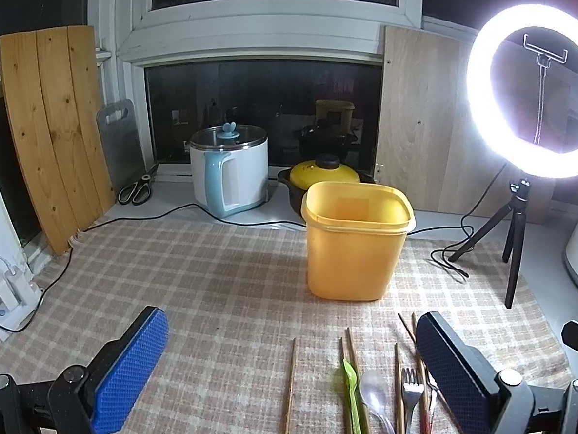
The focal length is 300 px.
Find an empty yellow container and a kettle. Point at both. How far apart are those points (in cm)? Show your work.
Empty yellow container: at (353, 243), depth ≈ 35.6 cm
Kettle: at (231, 172), depth ≈ 56.7 cm
Difference across the image ≈ 22.5 cm
Depth difference = 56.7 - 35.6 = 21.1 cm
Straight-line distance = sqrt(difference across the image^2 + depth difference^2) = sqrt(22.5^2 + 21.1^2) = 30.8 cm
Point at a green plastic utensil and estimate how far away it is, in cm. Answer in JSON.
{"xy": [354, 426], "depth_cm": 26.0}
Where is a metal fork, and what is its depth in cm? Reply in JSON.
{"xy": [409, 406], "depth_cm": 26.9}
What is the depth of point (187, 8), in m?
0.528
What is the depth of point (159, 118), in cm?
74.3
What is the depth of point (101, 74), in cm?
57.4
